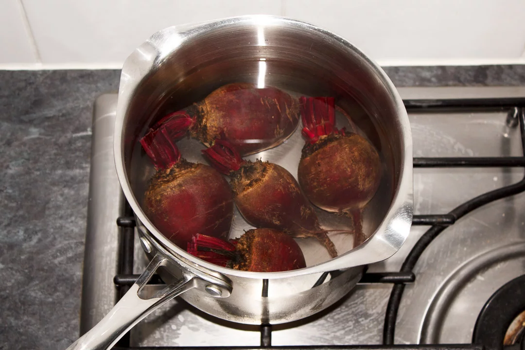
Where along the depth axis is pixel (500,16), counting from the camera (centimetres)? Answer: 63.2 cm
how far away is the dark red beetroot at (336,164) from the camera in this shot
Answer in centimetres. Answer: 53.1 cm
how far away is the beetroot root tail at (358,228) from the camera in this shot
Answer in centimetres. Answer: 52.8 cm
